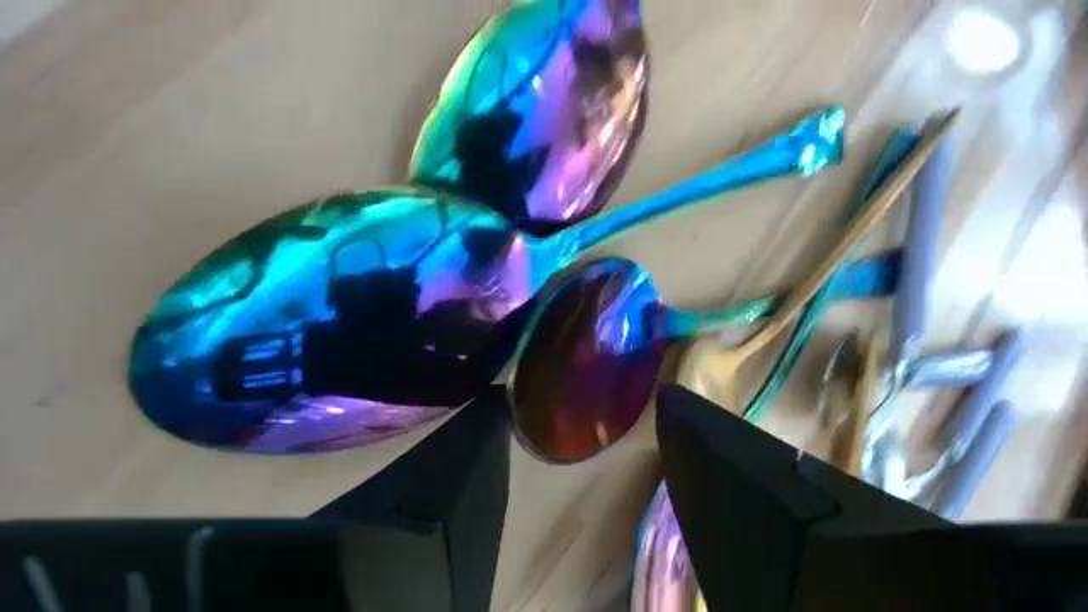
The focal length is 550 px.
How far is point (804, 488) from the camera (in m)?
0.066
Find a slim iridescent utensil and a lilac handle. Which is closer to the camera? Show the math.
Slim iridescent utensil: at (534, 121), depth ≈ 9.7 cm
Lilac handle: at (930, 181), depth ≈ 21.7 cm
Compare the depths: 9.7 < 21.7
Closer: slim iridescent utensil
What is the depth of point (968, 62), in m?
0.232
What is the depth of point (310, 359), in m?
0.081
